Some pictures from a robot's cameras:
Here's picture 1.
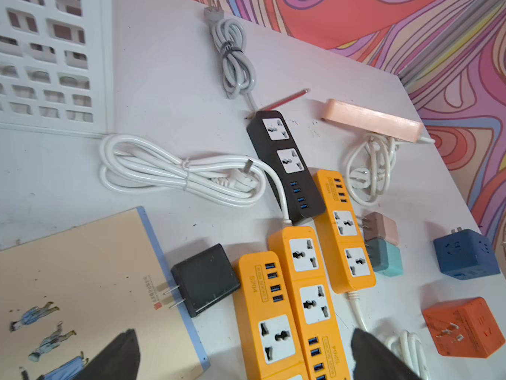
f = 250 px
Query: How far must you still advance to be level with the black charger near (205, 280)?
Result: 5in
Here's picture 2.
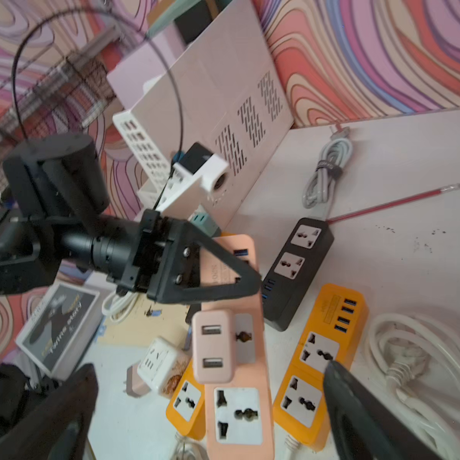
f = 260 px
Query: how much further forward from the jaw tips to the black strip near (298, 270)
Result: 9in
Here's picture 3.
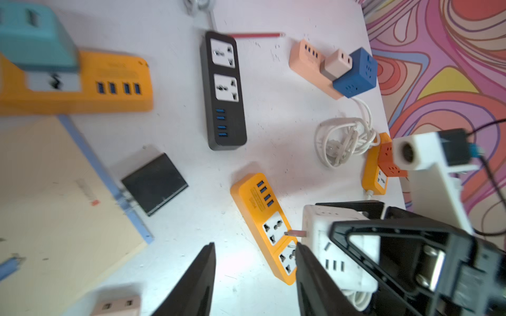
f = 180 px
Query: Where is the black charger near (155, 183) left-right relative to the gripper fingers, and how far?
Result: left 4in
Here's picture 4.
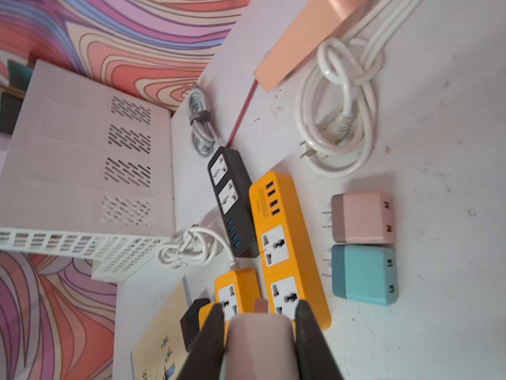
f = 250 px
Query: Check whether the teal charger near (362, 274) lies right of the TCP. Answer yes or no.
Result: yes
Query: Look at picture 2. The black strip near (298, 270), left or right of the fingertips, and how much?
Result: right 5in
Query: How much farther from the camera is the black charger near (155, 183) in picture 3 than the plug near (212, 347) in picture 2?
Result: 1in
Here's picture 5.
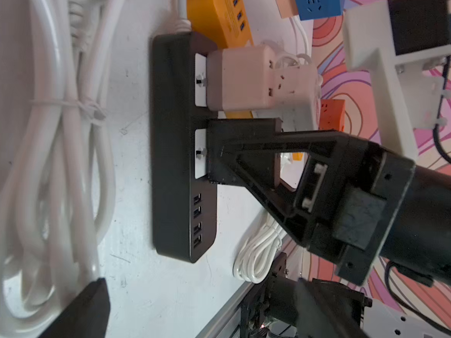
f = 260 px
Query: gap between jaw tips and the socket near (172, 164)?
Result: 4in
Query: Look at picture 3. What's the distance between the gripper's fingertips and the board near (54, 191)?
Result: 8in
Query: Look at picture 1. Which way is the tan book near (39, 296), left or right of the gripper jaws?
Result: left
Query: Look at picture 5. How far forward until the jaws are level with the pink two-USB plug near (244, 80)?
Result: 5in
